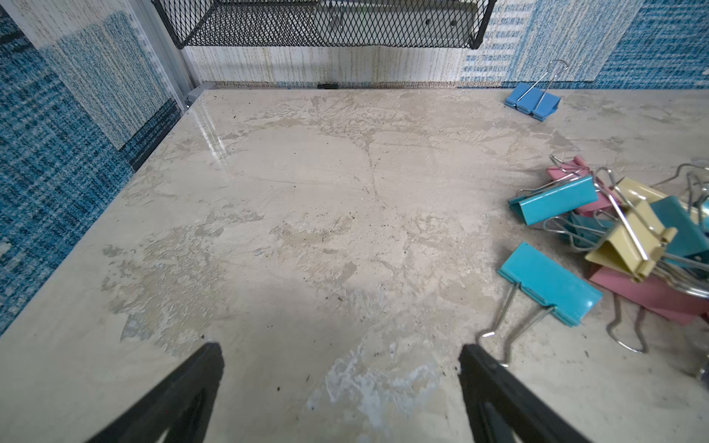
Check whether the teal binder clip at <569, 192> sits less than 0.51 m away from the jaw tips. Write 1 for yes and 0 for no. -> 1
